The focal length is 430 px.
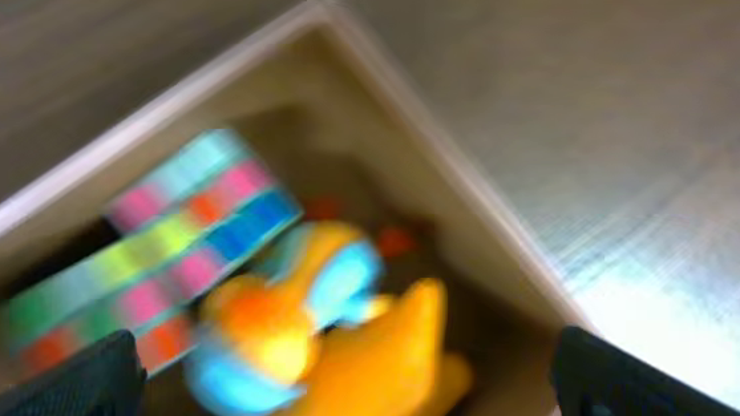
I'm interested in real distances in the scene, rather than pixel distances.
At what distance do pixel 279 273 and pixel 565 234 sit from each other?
0.642 ft

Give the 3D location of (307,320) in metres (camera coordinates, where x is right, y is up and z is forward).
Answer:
(-0.026, -0.046, 0.177)

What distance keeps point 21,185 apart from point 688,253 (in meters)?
0.419

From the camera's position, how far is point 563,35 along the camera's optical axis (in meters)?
0.310

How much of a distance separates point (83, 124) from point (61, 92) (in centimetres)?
2.3

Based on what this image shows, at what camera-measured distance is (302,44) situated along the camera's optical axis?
182 millimetres

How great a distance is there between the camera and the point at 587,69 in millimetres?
310

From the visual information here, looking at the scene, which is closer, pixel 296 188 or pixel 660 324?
pixel 296 188

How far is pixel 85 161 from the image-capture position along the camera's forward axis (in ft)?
0.471

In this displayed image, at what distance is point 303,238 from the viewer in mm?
193

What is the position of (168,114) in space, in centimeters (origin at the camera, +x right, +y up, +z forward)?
(-7.4, 3.4, 15.3)

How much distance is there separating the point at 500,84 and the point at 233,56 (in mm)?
196

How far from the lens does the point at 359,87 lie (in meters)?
0.189

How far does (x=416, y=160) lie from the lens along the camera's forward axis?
19.3 centimetres

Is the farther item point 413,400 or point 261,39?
point 413,400

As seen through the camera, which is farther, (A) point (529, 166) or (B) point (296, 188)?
(A) point (529, 166)

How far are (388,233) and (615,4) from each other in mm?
248

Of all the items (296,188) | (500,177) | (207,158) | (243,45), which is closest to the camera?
(243,45)

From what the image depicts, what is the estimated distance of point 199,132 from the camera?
0.618 ft

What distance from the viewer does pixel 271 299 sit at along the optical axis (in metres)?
0.175

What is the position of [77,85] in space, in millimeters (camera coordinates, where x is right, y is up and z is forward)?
(-168, 70, 237)

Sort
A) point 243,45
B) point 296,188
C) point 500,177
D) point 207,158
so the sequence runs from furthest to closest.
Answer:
point 500,177 → point 296,188 → point 207,158 → point 243,45

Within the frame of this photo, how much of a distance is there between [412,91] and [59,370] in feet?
0.808
